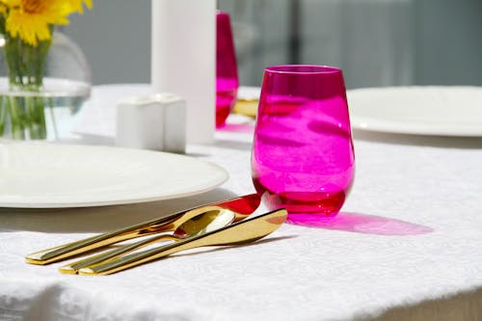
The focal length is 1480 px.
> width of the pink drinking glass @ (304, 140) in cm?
7.3 cm.
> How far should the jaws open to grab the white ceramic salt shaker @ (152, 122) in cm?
6.7 cm.
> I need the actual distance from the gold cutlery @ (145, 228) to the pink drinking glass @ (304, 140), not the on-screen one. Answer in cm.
14.7 cm.
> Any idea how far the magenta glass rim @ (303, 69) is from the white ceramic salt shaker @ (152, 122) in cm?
32.0 cm.
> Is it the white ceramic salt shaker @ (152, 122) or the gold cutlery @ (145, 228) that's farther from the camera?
The white ceramic salt shaker.
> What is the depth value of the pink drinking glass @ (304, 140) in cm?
112.3 cm.
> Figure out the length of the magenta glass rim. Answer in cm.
5.8 cm.
